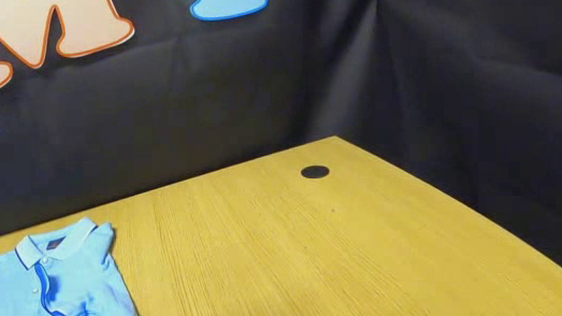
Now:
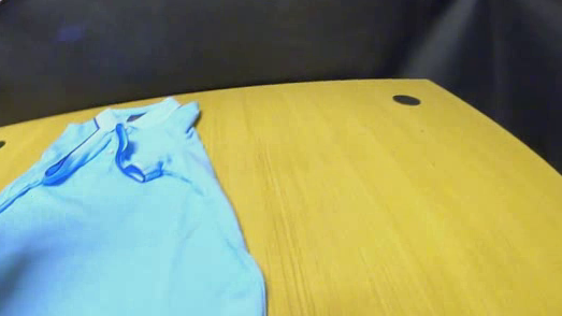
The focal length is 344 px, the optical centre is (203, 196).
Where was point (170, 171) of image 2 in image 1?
[93, 310]
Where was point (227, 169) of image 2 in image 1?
[145, 298]
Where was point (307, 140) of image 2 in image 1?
[219, 248]
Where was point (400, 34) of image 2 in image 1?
[300, 95]
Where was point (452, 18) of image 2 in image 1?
[351, 64]
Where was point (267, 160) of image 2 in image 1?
[182, 282]
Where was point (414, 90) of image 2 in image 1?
[322, 156]
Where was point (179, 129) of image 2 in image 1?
[96, 258]
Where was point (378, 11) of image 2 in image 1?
[273, 78]
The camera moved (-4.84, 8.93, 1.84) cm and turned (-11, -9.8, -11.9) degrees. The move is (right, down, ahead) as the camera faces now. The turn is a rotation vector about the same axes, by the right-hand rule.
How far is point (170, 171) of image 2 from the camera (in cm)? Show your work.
In image 1: (93, 310)
Lens distortion: too large to triangulate
Estimated depth: about 41.7 cm
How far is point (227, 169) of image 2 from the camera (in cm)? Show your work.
In image 1: (145, 298)
Lens distortion: too large to triangulate
Estimated depth: about 41.1 cm
